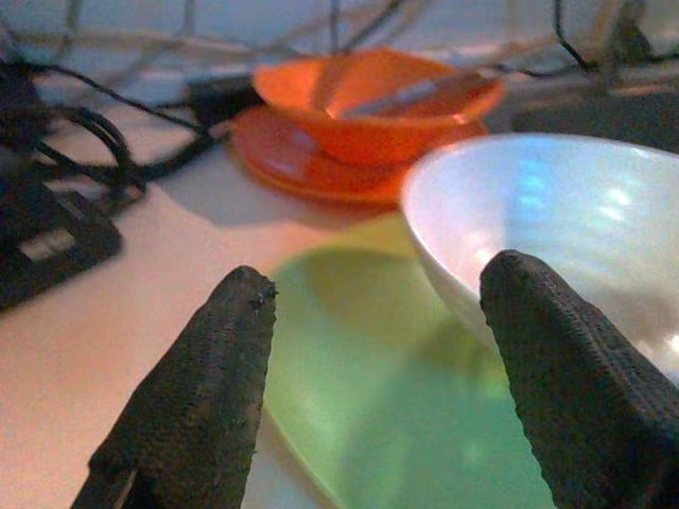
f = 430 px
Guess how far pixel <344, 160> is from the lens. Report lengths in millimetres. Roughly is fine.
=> 336
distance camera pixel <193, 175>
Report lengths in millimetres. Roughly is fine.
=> 338
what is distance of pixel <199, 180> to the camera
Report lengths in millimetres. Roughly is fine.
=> 333
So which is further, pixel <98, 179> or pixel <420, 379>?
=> pixel <98, 179>
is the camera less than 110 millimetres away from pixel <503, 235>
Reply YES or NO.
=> NO
